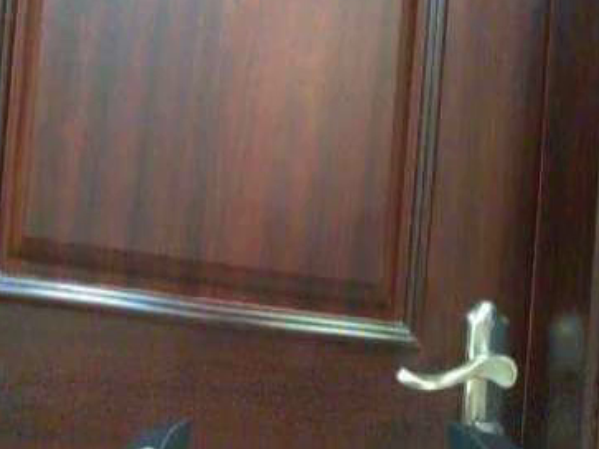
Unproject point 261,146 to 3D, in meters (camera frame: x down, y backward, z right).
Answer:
(-0.058, -0.540, -0.038)

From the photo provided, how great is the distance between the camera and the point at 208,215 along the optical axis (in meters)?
0.53

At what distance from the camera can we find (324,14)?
0.55 metres

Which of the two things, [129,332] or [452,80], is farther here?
[452,80]

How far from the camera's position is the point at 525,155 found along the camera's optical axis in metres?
0.57

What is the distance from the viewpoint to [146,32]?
1.755ft

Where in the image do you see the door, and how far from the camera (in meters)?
[221, 103], 0.539 meters

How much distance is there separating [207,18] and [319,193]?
17.2 cm

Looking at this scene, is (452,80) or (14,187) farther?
(452,80)

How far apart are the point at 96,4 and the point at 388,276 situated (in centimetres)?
35.4

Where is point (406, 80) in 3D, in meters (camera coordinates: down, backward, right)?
(-0.111, -0.558, 0.111)

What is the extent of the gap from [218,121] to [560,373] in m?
0.37

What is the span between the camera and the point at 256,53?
21.45 inches

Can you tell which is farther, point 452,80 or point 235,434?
point 452,80

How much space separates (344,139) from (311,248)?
0.09 m

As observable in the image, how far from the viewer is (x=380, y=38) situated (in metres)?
0.56

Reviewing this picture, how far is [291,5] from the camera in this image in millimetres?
551

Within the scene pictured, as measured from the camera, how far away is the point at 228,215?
1.748ft
